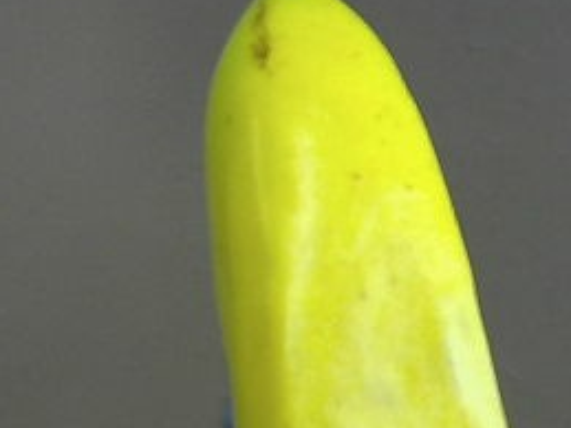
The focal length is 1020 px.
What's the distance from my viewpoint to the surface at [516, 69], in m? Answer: 0.390 meters.
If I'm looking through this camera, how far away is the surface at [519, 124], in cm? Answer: 38.8 centimeters.
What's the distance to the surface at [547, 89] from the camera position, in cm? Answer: 38.6 centimeters.
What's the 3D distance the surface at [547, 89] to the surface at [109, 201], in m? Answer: 0.187 meters.
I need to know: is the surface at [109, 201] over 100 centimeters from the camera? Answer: No.
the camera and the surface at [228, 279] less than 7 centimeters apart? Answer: No.
